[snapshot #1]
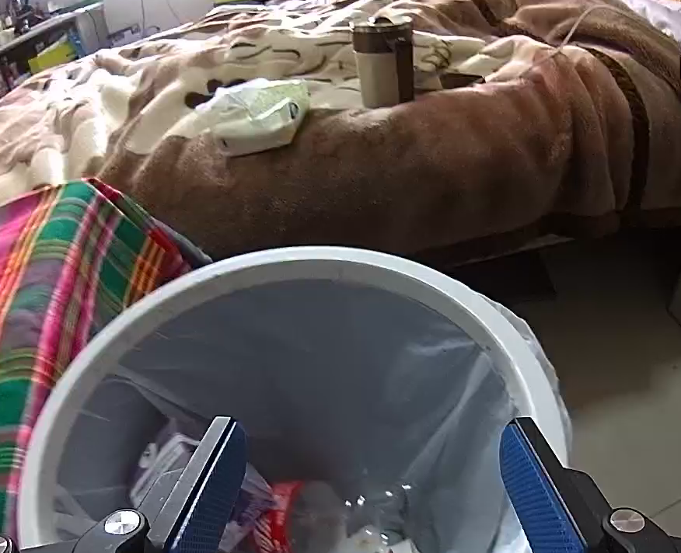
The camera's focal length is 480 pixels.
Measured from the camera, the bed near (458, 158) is 531 mm away.
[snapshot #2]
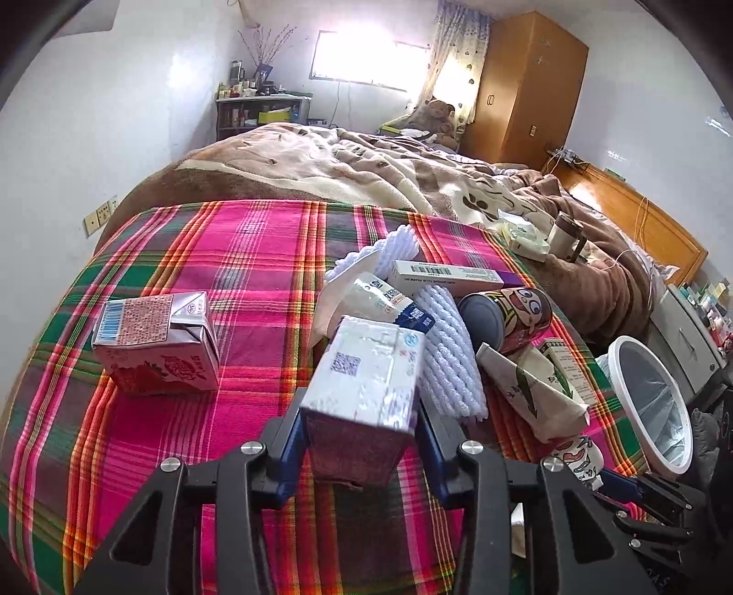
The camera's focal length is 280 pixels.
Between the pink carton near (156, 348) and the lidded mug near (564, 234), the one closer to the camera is the pink carton.
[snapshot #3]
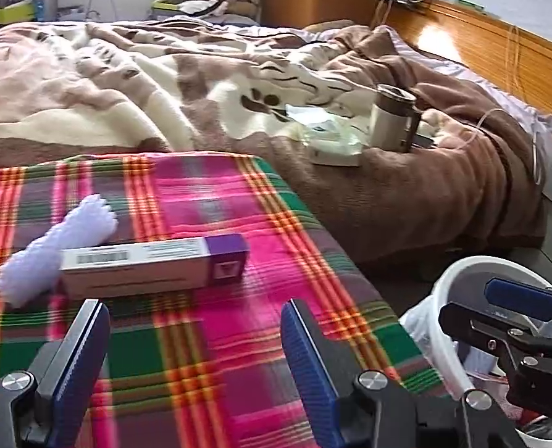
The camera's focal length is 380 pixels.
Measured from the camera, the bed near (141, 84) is 685 mm away.
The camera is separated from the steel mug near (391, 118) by 723 mm.
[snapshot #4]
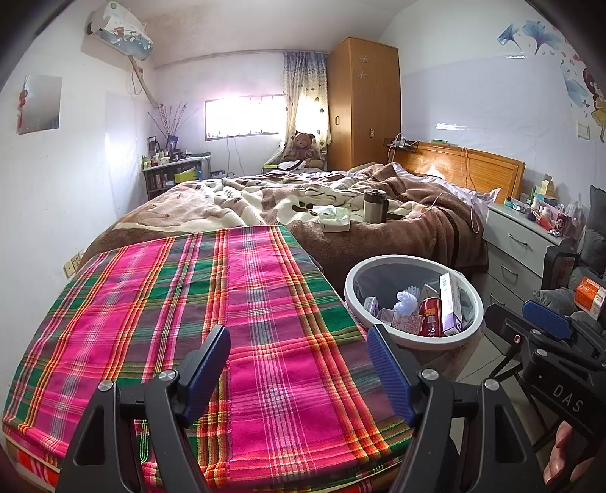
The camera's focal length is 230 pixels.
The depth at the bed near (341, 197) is 959 mm.
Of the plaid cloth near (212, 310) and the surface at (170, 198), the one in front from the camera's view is the plaid cloth near (212, 310).
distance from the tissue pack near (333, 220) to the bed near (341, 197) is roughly 284 mm
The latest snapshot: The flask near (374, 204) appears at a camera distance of 791 mm.
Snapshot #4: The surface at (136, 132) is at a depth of 1626 mm.
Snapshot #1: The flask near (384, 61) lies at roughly 567 mm from the camera.
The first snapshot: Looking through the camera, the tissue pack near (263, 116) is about 526 mm away.
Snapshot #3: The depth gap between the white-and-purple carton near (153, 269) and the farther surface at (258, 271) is 58 mm.
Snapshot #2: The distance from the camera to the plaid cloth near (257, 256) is 250 mm.
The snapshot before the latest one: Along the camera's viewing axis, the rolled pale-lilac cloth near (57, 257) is 235 mm out.
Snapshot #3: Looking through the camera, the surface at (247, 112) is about 734 mm away.
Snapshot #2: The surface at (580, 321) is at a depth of 596 mm.
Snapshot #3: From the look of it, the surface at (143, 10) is 2129 mm from the camera.
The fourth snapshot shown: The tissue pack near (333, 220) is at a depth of 725 mm.
